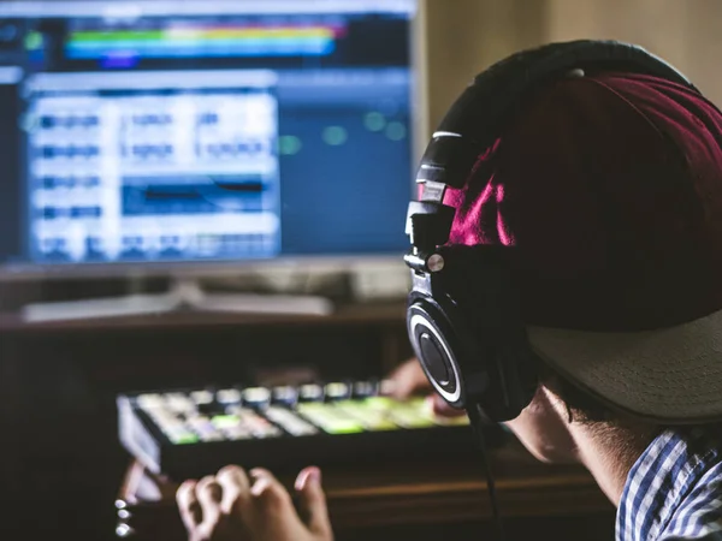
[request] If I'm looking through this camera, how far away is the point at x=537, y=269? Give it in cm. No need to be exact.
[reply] 76 cm
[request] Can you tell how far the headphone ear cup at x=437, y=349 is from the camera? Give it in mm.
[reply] 801 mm
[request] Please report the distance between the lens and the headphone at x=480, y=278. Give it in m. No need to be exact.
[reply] 0.77 m
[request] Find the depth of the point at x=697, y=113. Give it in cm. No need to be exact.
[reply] 79 cm
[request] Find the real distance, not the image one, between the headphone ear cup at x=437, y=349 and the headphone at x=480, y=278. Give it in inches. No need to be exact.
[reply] 2 in
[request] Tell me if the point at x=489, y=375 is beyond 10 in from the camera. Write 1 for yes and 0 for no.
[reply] 1
